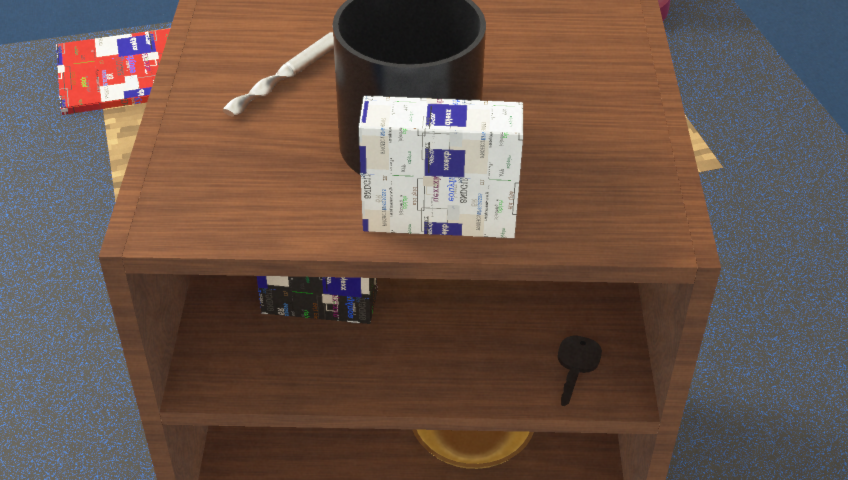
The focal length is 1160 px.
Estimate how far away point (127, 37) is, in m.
1.466
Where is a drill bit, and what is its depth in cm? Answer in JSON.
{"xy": [282, 74], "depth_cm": 71.9}
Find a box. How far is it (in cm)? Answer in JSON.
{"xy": [440, 166], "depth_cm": 59.3}
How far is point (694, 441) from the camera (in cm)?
103.3
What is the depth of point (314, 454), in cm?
84.4
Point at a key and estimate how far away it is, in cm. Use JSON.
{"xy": [577, 361], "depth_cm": 73.2}
